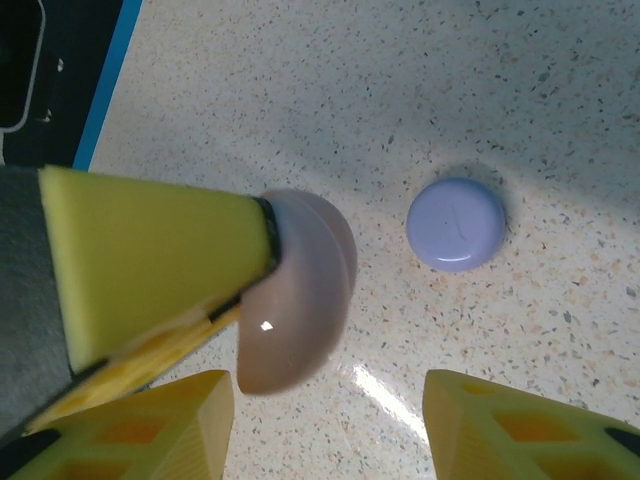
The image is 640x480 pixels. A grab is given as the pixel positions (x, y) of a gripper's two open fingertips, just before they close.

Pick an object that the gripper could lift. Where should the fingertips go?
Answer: [[432, 287], [487, 164]]

